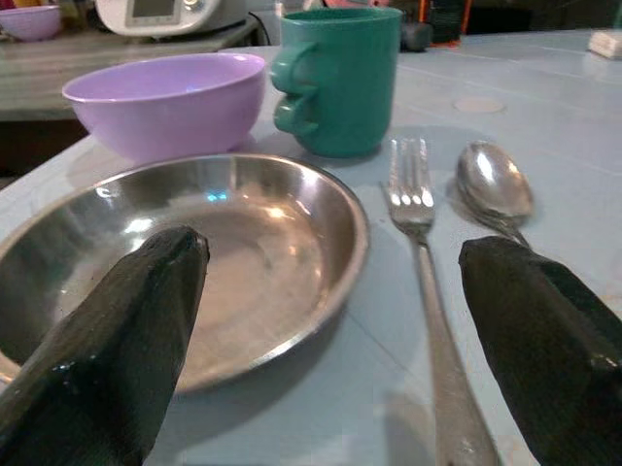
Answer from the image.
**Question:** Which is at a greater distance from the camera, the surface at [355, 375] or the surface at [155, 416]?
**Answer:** the surface at [355, 375]

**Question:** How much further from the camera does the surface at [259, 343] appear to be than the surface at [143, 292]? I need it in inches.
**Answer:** about 3.5 inches

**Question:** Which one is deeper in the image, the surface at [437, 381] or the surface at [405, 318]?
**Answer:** the surface at [405, 318]

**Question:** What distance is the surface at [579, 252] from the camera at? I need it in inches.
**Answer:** about 7.5 inches

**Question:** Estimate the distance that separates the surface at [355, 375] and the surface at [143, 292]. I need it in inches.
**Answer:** about 3.8 inches

